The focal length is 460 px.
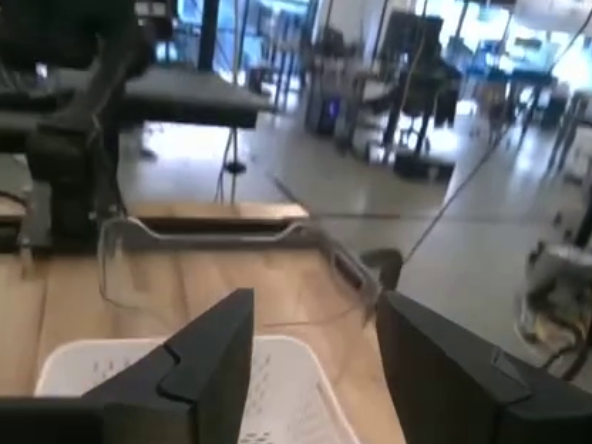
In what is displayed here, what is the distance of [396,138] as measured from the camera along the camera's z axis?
15.293 ft

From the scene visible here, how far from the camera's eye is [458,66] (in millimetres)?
4494

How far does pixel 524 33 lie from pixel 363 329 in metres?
4.656

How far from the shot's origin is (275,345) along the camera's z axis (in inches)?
14.75

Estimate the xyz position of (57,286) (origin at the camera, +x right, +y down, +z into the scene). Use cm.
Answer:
(-27.4, 7.5, 51.9)

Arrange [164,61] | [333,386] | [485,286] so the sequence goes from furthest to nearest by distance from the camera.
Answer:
[485,286]
[164,61]
[333,386]

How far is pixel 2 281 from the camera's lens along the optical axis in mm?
511

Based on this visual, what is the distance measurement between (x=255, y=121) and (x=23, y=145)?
479 mm

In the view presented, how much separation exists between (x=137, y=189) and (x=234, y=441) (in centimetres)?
304.7

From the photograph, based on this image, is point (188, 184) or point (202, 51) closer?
point (202, 51)

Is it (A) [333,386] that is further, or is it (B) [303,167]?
(B) [303,167]

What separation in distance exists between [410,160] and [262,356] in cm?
440.7

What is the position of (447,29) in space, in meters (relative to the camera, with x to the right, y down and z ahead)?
(1.429, -1.820, 4.404)

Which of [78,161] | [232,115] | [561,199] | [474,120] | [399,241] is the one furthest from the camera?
[474,120]

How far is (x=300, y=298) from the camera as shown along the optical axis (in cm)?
59.9

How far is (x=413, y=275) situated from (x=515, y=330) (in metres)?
0.596

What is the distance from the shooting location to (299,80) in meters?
4.753

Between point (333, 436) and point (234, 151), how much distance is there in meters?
1.098

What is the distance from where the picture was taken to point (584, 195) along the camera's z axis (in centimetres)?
393.5

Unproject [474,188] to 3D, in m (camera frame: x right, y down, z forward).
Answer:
(1.718, -0.320, 4.496)

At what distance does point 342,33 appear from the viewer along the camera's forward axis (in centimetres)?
453.3

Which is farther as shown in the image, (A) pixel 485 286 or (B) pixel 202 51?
(A) pixel 485 286

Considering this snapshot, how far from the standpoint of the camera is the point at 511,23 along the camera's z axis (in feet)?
14.180
